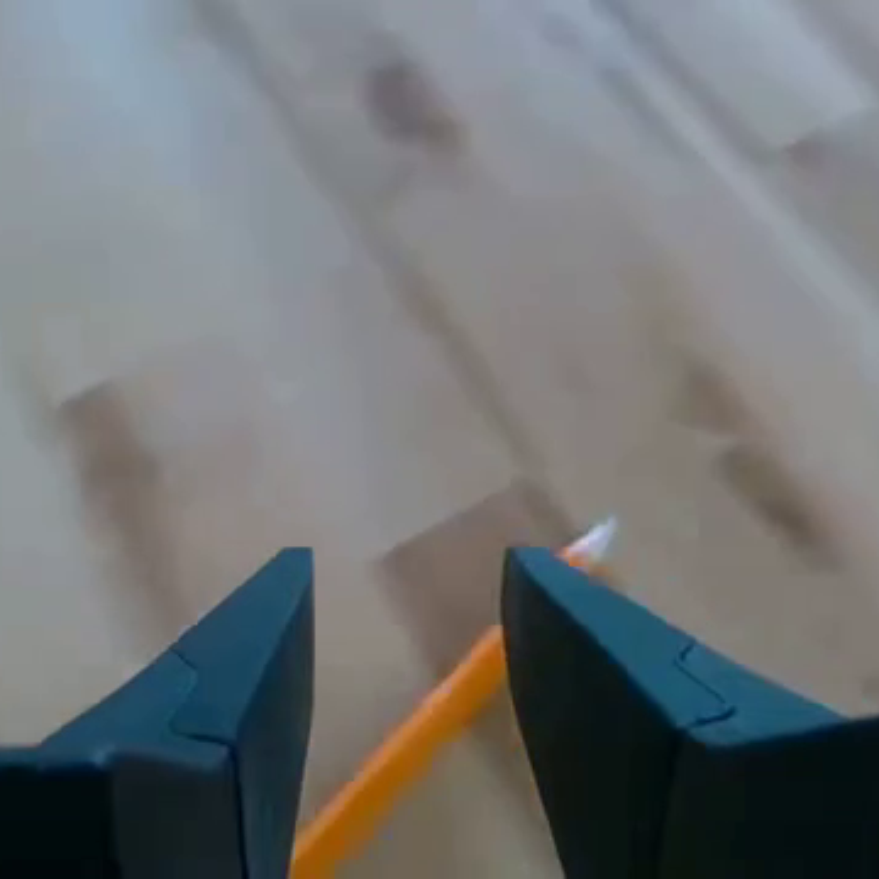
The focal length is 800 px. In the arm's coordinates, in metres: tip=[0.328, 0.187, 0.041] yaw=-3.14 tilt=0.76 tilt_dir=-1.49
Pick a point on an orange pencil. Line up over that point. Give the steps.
Orange pencil: pixel (426, 721)
Where the gripper would land: (403, 639)
Error right in the picture ≈ 0.004 m
Error up in the picture ≈ -0.015 m
Picture right, in the arm's axes = (cos(yaw), sin(yaw)) = (cos(-3.14), sin(-3.14)) = (-1.000, -0.002)
Picture up, in the arm's axes = (-sin(yaw), cos(yaw)) = (0.002, -1.000)
Move = error right × picture right + error up × picture up = 0.004 × (-1.000, -0.002) + (-0.015) × (0.002, -1.000) = (-0.004, 0.015) m
Goal = tip + move = (0.328, 0.187) + (-0.004, 0.015) = (0.324, 0.202) m
Length of the move = √((-0.004)² + 0.015²) = 0.016 m
Lined up before the move (within 0.02 m)? 0.016 < 0.02, so yes
